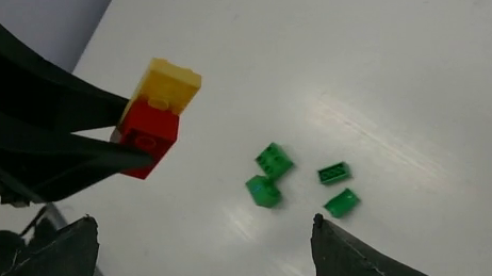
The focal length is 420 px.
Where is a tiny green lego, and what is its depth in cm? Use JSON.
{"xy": [339, 206], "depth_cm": 44.0}
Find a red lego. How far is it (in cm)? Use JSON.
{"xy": [149, 129], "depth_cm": 26.1}
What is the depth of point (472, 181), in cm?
38.5
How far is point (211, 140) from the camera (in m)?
0.576
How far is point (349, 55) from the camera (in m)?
0.479
